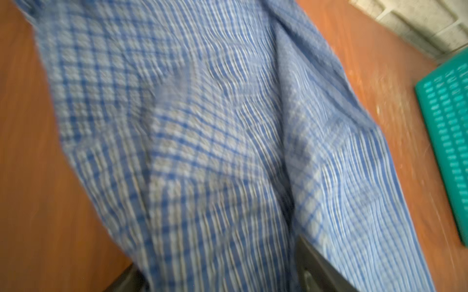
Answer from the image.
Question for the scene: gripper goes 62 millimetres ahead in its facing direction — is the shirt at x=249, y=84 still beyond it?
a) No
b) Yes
b)
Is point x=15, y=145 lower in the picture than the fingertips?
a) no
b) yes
a)
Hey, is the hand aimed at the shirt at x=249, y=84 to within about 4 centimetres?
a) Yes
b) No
b)
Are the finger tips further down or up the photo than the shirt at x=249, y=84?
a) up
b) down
b)
